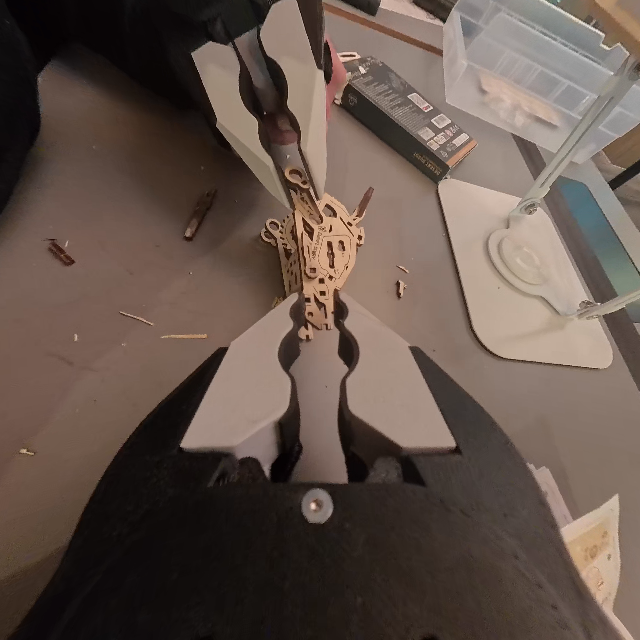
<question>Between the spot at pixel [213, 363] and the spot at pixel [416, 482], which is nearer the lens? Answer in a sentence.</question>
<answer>Comparing how far the spot at pixel [416, 482] and the spot at pixel [213, 363] are from the camera, the nearer is the spot at pixel [416, 482].</answer>
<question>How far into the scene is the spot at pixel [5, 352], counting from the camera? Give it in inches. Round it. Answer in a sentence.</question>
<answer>In this image, the depth of the spot at pixel [5, 352] is roughly 6 inches.</answer>
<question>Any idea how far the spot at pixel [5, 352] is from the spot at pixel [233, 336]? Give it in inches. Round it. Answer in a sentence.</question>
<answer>Going straight from the spot at pixel [5, 352] to the spot at pixel [233, 336] covers 5 inches.</answer>
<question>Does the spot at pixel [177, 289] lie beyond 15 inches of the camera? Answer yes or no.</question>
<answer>no</answer>
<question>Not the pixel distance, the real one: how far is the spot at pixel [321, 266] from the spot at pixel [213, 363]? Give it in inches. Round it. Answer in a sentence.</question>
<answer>Measured in 3D, the distance from the spot at pixel [321, 266] to the spot at pixel [213, 363] is 4 inches.</answer>
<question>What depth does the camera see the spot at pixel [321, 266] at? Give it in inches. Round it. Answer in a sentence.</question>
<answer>The scene depth at the spot at pixel [321, 266] is 6 inches.</answer>
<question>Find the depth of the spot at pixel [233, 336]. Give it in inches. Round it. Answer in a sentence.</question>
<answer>The range from the camera to the spot at pixel [233, 336] is 7 inches.</answer>
